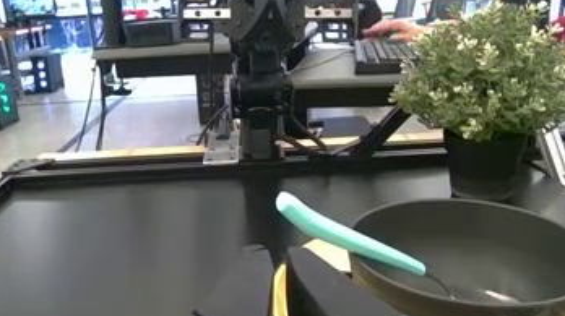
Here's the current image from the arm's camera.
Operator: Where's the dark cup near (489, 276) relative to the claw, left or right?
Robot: Right
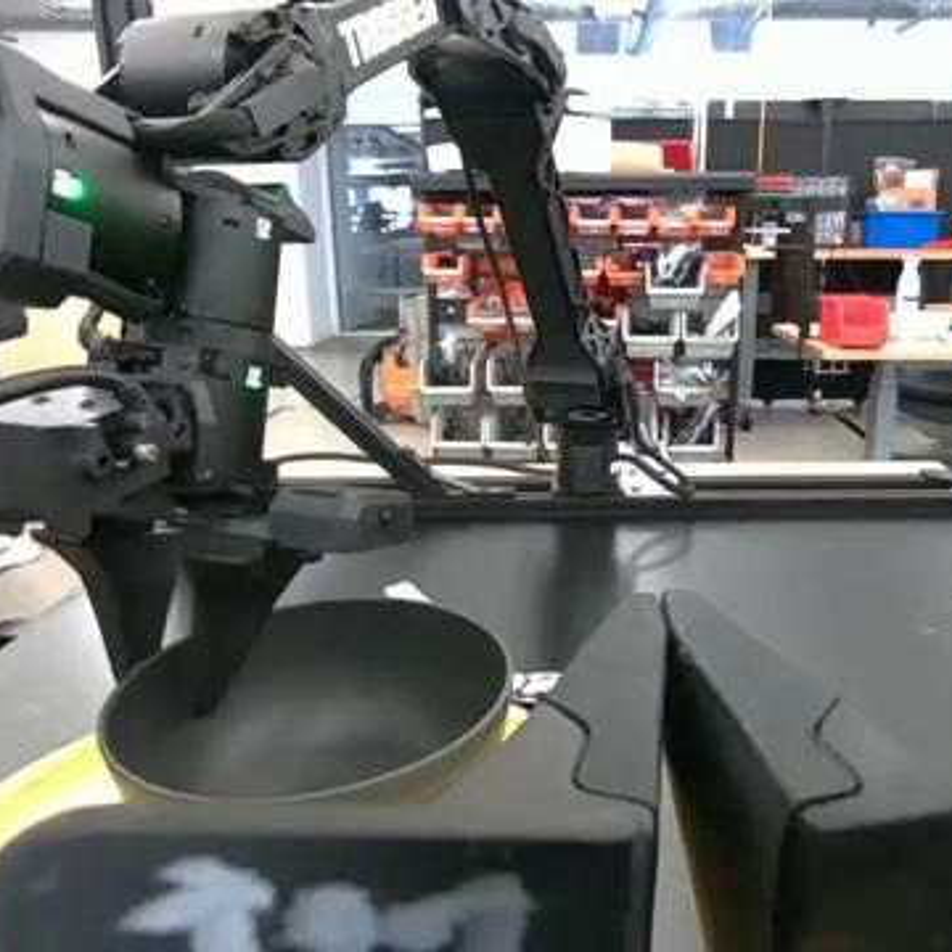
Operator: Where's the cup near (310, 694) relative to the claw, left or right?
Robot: Left
